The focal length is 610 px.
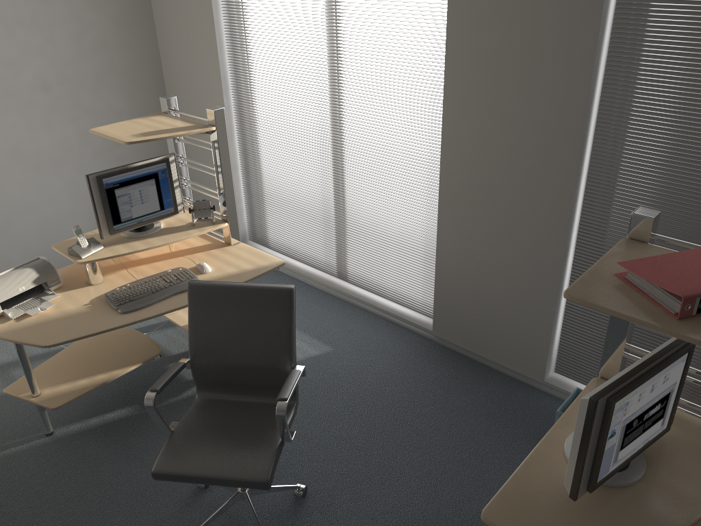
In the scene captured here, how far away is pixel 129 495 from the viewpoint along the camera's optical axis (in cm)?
298

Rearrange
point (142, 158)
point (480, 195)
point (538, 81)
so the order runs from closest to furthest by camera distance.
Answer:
1. point (538, 81)
2. point (480, 195)
3. point (142, 158)

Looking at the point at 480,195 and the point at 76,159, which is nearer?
the point at 480,195

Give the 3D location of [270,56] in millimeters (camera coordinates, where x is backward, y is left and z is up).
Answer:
(-4232, 556, 1439)

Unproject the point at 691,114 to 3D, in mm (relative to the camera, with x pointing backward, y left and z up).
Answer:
(-2604, -1461, 639)

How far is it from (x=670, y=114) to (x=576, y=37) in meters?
0.54

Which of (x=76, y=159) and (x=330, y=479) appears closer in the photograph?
(x=330, y=479)

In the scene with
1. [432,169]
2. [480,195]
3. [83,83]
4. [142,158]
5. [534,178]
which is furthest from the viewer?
[142,158]

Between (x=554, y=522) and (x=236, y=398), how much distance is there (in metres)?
1.56

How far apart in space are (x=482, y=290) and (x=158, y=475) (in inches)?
82.5

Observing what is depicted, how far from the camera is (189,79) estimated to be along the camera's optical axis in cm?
486

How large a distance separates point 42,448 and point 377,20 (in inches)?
121

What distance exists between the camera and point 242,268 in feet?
11.4

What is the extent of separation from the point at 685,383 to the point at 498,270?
3.62ft

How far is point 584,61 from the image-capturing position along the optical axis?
2.75 metres

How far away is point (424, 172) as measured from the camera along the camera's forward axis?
370 centimetres

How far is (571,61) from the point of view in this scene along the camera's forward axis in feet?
9.16

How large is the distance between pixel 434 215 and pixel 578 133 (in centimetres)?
110

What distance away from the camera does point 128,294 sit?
3202 mm

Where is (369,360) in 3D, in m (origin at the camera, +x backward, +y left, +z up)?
(-3.88, -0.12, -0.62)

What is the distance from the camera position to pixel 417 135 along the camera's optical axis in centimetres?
363

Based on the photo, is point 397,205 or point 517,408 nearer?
point 517,408

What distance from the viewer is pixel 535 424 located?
3.34 m
